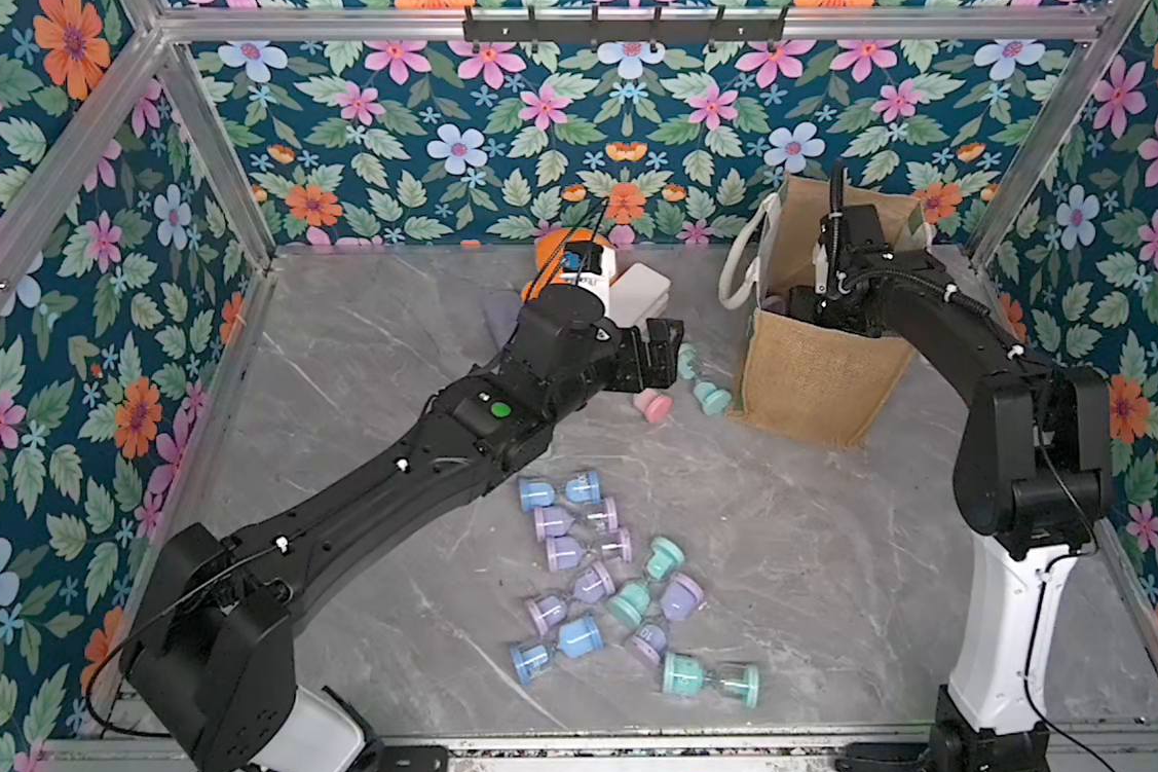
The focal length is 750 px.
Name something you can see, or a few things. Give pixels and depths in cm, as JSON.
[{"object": "purple hourglass", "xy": [547, 611], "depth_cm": 83.2}, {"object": "teal hourglass", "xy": [666, 555], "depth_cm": 88.3}, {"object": "blue hourglass", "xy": [517, 651], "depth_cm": 80.7}]
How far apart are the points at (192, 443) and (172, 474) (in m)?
0.05
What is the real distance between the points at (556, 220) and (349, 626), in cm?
66.7
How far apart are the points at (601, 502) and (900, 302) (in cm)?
42.7
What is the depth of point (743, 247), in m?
1.03
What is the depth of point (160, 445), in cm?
100.3
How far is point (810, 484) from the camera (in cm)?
97.2
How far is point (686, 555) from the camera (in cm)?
89.5
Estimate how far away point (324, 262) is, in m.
1.24
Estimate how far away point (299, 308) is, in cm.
117.2
